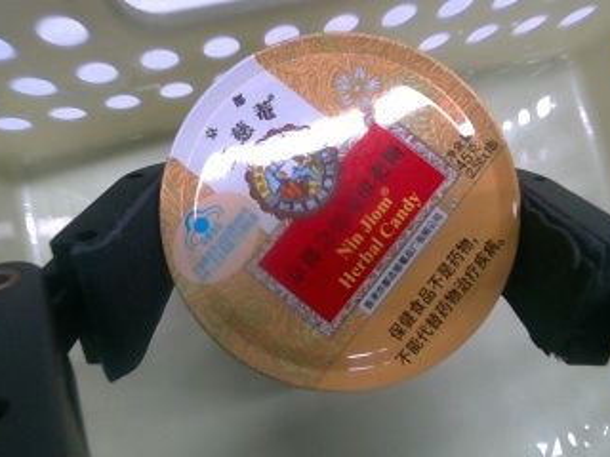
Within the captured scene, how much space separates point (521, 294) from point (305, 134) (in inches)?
1.96

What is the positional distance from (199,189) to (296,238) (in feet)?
0.058

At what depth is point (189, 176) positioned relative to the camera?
0.220 feet

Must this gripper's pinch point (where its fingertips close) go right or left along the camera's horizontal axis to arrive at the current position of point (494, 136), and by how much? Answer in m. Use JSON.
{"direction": "right", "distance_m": 0.027}

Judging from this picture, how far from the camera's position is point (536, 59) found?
141mm

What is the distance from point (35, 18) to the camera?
77 mm

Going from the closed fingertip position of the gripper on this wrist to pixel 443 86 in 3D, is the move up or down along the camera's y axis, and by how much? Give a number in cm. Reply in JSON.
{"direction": "up", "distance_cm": 1.9}

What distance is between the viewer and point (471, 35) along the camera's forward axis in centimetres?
11.9

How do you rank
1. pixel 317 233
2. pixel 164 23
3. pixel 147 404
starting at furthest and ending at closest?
pixel 147 404 → pixel 164 23 → pixel 317 233

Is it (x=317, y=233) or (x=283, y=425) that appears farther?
(x=283, y=425)

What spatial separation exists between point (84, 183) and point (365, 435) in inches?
4.66

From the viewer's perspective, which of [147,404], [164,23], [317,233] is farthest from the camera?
[147,404]

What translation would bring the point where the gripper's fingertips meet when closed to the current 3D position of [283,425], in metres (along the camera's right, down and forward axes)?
(-0.011, 0.065, 0.019)

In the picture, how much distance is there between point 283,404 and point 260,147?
91mm

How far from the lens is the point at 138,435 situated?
0.124 meters

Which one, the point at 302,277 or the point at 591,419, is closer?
the point at 302,277

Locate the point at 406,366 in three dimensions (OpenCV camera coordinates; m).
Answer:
(0.016, 0.022, 0.066)

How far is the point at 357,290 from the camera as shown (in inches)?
2.63

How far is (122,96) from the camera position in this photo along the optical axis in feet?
0.354

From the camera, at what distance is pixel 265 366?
0.219ft

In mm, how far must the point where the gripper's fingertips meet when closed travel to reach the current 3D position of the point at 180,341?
62

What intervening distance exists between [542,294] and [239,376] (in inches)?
3.54

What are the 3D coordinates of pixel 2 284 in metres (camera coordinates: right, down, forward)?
(-0.045, 0.008, 0.061)

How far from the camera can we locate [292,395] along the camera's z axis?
5.04 inches

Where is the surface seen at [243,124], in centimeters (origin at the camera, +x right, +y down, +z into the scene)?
(-1.0, -1.7, 6.8)

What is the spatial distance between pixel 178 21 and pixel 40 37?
0.027 m

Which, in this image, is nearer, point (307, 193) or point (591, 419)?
point (307, 193)
